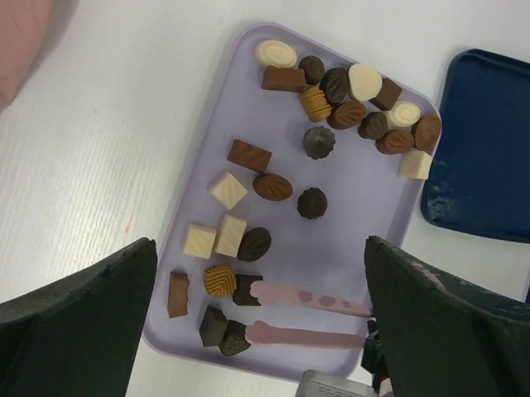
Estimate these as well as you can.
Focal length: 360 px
Across the image, toward the dark blue lid located at (508, 149), which way does the lilac tray located at (355, 208) need to go? Left or right?
right
So if the arm pushes the gripper 7.7 centimetres forward, do the fingertips end up past the lilac tray located at (355, 208) or not?
no
Is it true that advancing the gripper 30 centimetres would make its fingertips overshoot the dark blue lid located at (508, 149)?
yes
